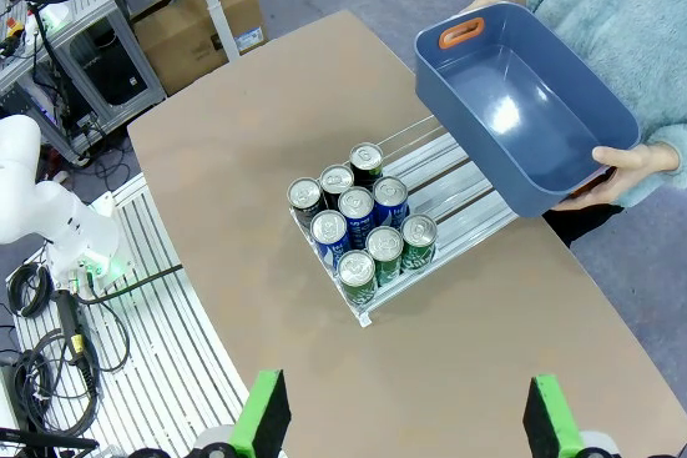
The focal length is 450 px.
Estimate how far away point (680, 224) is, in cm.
178.3
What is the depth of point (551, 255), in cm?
76.4
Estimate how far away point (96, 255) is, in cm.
83.3
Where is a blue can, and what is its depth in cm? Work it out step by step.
Location: (328, 227)
Edges: (317, 245), (347, 233)
Size in the image = √((347 − 317)² + (245 − 233)²) = 32 px
Physical size ≈ 4.6 cm
Depth = focal length × physical size / size in the image = 450 × 4.6 / 32 = 64.7 cm
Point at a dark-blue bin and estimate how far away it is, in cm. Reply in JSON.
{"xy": [521, 104], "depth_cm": 60.7}
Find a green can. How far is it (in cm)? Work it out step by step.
Location: (355, 266)
Edges: (340, 280), (374, 276)
Size in the image = √((374 − 340)² + (280 − 276)²) = 34 px
Physical size ≈ 4.8 cm
Depth = focal length × physical size / size in the image = 450 × 4.8 / 34 = 63.5 cm
